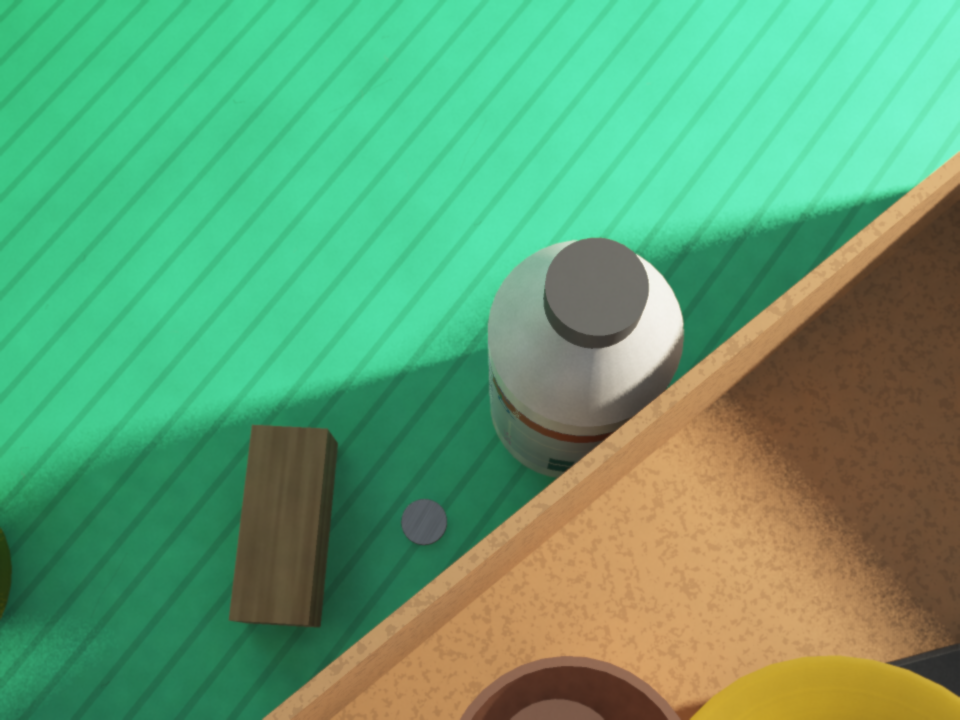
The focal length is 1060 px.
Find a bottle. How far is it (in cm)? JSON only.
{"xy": [578, 349], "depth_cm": 31.7}
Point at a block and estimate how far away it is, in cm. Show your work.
Location: (284, 527)
Endpoints: (274, 624), (293, 427)
Apparent size = √((293 - 274)² + (624 - 427)²) = 198 px
True size ≈ 7.4 cm
Distance from the camera = focal length · true size / apparent size = 1060 · 7.4 / 198 = 39.6 cm
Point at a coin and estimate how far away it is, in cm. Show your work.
Location: (424, 522)
Endpoints: (401, 522), (446, 522)
Apparent size = 446 - 401 = 45 px
True size ≈ 1.8 cm
Distance from the camera = focal length · true size / apparent size = 1060 · 1.8 / 45 = 42.4 cm
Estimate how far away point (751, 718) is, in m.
0.38
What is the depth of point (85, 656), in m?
0.41
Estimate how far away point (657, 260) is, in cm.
45.6
